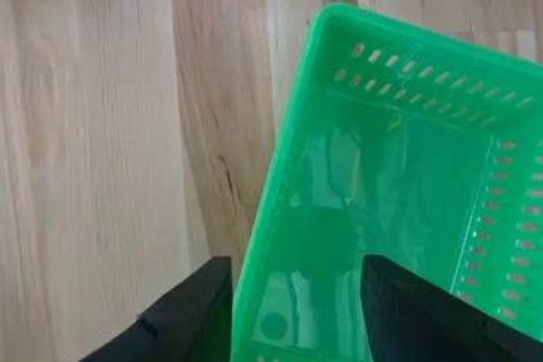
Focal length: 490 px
Prompt: If the jaws kept going straight ahead, would they pass within 4cm of the bright green basket at <441, 148>?
Response: No.

Prompt: Checking: how far is the bright green basket at <441, 148> from my camera right now? A rough figure will do.
Response: From where the picture was taken, the bright green basket at <441, 148> is about 23cm away.

